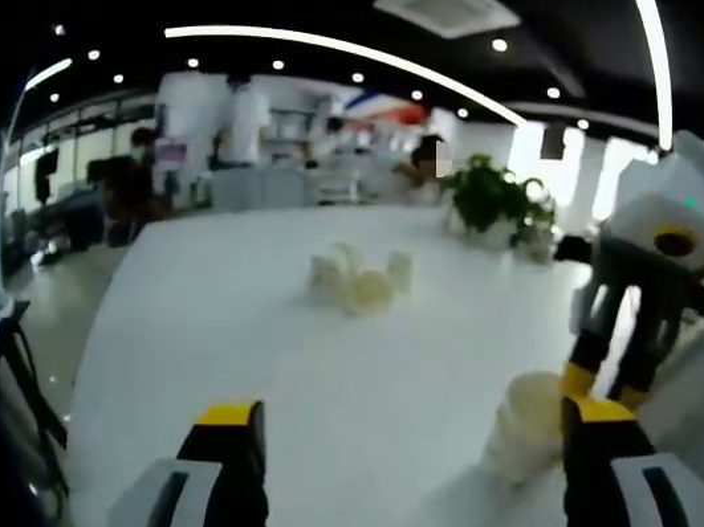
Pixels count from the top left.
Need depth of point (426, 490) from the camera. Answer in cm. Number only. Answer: 16.8
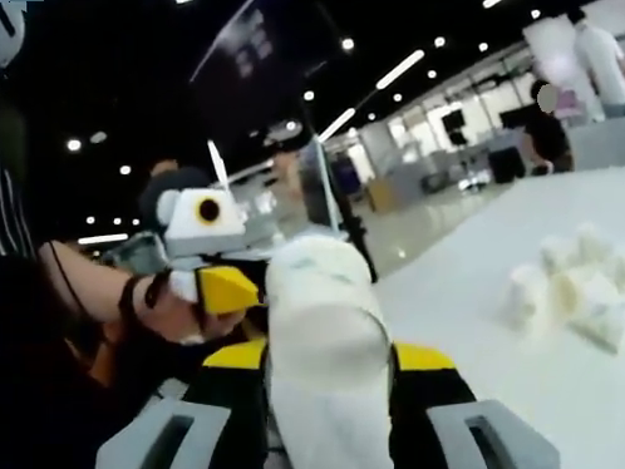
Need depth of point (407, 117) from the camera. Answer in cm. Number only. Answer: 485.8
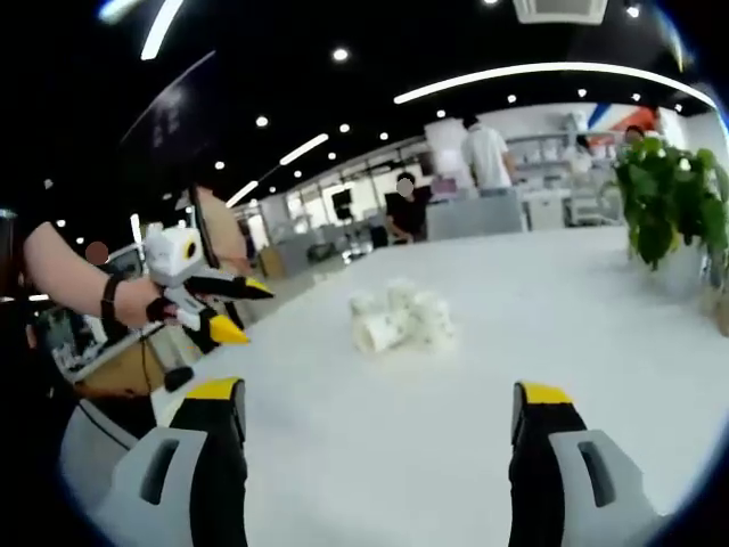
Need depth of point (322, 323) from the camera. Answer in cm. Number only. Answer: 56.3
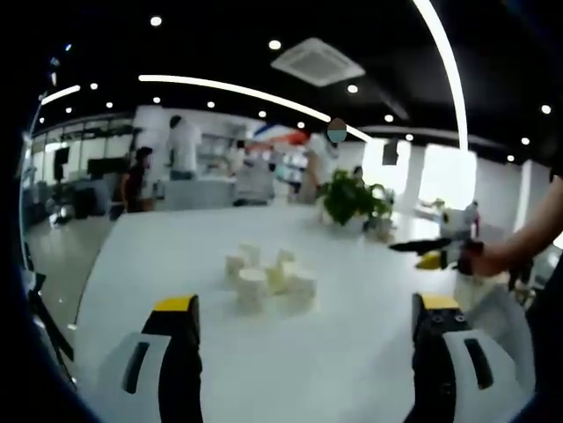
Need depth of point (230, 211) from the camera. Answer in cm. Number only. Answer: 106.2
